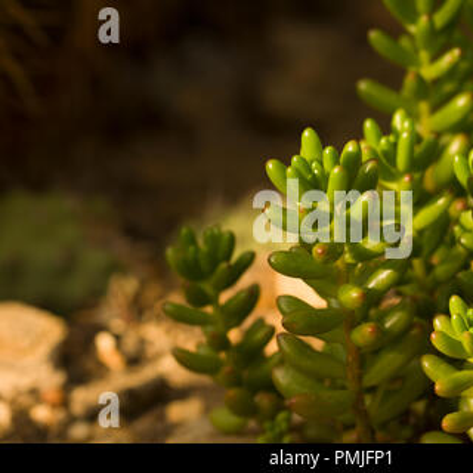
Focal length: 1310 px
### The succulent stem near column 356, row 385 — depth, in inches? Return JSON.
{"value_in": 11.8}

### For this image, determine the depth of the stone near column 126, row 390. Measure in inches. Return JSON.
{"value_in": 14.9}

### If you measured from the camera, would point column 50, row 405 or point column 337, row 216 be closer? Return JSON.
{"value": "point column 337, row 216"}

### Let me know the depth of point column 419, row 334. Measure in inches. Return JSON.
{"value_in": 11.7}

### Estimate the distance from the camera to point column 416, row 385. Measure in inches. Return JSON.
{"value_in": 12.0}

